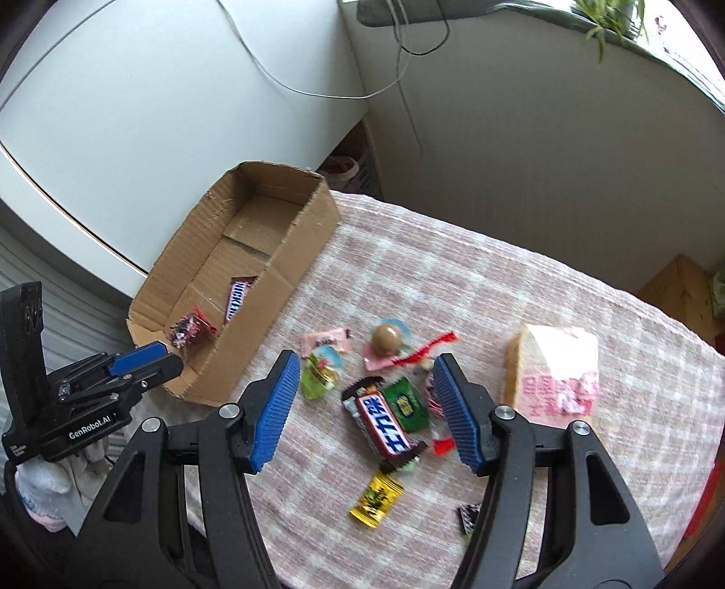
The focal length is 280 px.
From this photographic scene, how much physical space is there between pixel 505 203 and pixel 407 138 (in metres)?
0.314

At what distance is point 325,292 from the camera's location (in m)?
0.276

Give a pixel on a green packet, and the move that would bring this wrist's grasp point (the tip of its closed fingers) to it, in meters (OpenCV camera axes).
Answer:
(404, 405), offset (0.031, 0.059, 0.078)

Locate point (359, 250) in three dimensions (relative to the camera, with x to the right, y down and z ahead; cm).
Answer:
(-0.5, -3.7, 28.7)

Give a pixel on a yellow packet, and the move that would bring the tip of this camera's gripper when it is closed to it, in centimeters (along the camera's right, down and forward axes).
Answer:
(375, 498), offset (0.8, 13.1, 4.4)

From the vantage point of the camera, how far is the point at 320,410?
0.742ft

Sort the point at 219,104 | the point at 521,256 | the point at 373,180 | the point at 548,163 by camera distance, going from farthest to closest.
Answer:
the point at 373,180
the point at 548,163
the point at 219,104
the point at 521,256

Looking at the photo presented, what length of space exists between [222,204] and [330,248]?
0.174m

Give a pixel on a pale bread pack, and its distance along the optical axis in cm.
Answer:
[554,369], 15.6 cm

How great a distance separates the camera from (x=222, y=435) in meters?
0.062

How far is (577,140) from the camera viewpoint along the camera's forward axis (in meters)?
0.388

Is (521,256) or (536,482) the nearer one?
(536,482)

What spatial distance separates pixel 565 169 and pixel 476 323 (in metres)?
0.517

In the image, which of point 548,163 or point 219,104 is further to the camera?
point 548,163

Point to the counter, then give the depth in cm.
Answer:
(453, 280), 25.1 cm

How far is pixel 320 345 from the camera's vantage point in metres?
0.247

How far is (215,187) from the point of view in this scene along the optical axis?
316 millimetres

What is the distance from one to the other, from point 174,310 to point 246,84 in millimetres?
355

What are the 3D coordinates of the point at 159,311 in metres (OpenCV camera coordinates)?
(-0.269, 0.033, 0.293)

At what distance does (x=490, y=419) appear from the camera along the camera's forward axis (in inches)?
2.81

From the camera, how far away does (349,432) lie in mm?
213
